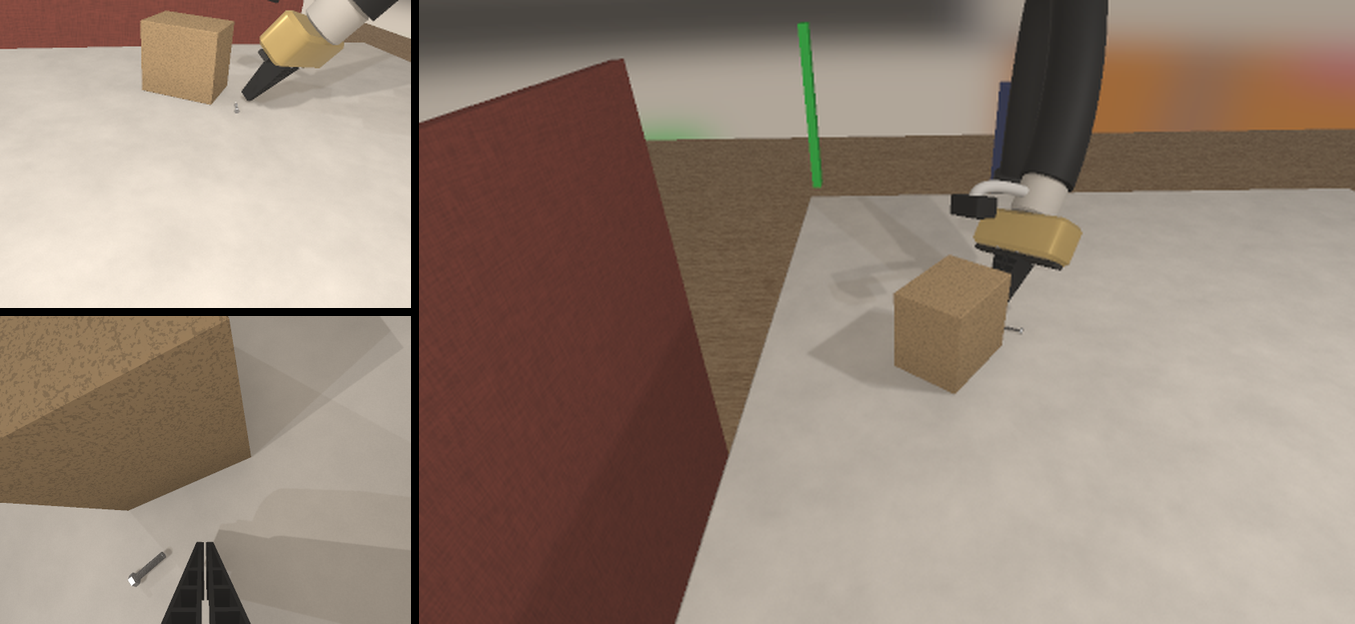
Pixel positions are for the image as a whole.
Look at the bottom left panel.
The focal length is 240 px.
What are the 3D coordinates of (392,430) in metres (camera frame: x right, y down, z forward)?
(0.092, -0.020, 0.117)

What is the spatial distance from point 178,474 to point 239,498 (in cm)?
3.8

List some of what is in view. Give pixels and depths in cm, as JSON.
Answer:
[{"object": "box", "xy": [116, 407], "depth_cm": 5.0}, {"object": "bolt", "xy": [145, 569], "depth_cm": 12.5}]

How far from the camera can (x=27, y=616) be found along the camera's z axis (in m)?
0.141

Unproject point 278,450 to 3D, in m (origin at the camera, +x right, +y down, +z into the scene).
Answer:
(0.039, -0.011, 0.127)

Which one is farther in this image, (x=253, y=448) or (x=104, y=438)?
(x=253, y=448)

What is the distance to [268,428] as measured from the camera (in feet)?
0.429

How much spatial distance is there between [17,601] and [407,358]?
25.9cm

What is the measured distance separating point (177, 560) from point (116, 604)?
4.3cm

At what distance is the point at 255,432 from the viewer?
132mm

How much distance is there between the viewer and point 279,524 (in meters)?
0.120

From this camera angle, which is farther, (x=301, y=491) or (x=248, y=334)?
(x=248, y=334)

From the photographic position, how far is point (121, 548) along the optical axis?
0.136 meters

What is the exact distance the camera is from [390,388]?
12.1 cm

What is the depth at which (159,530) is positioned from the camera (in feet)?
0.437

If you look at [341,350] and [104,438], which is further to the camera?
[341,350]

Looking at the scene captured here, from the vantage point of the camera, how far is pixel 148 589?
12.8cm

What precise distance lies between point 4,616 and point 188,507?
0.435ft
